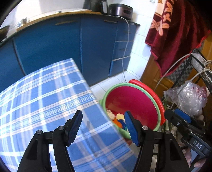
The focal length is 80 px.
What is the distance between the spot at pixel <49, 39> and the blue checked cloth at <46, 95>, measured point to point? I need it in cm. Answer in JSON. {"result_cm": 39.6}
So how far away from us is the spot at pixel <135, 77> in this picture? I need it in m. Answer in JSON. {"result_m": 1.188}
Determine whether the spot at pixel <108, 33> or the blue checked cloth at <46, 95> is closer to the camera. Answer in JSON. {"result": "blue checked cloth at <46, 95>"}
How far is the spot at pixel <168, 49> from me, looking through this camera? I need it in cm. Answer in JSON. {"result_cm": 52.8}
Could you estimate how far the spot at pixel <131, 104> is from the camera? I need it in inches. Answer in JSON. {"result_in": 16.6}
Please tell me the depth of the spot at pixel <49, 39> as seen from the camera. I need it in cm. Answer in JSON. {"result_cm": 34.5}
